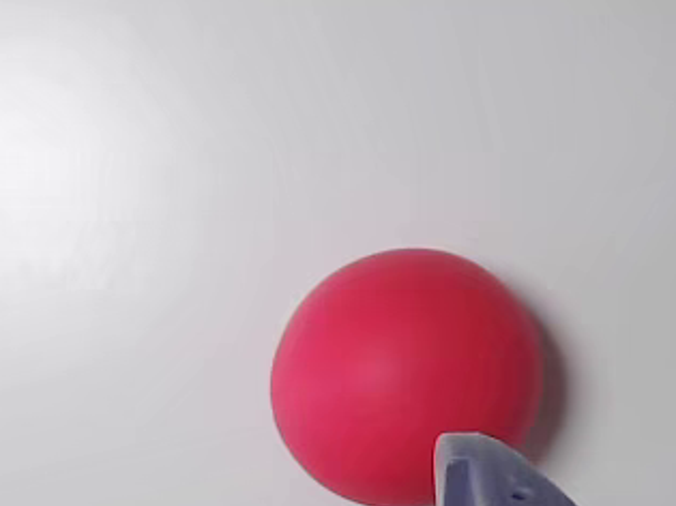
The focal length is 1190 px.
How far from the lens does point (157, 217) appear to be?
0.305 metres

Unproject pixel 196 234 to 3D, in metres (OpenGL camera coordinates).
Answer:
(-0.037, 0.005, -0.305)

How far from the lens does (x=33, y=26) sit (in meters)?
0.310

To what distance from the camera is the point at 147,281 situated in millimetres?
304

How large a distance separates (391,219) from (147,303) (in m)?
0.067

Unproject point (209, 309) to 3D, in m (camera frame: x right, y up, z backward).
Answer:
(-0.033, -0.015, -0.303)

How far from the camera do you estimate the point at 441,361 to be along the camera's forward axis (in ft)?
0.826

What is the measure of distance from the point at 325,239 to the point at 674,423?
0.106 metres

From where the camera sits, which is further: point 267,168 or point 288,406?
point 267,168

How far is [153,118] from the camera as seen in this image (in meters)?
0.308

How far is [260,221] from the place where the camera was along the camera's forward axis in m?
0.306

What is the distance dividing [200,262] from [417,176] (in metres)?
0.061

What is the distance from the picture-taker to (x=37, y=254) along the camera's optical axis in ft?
0.997

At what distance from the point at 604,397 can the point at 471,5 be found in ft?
0.365

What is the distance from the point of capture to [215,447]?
300 mm

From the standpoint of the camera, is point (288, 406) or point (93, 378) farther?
point (93, 378)

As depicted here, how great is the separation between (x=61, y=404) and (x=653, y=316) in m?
0.158

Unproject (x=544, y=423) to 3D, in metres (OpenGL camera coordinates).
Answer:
(0.054, -0.045, -0.302)

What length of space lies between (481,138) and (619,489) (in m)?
0.101

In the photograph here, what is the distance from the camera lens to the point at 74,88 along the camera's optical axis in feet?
1.011
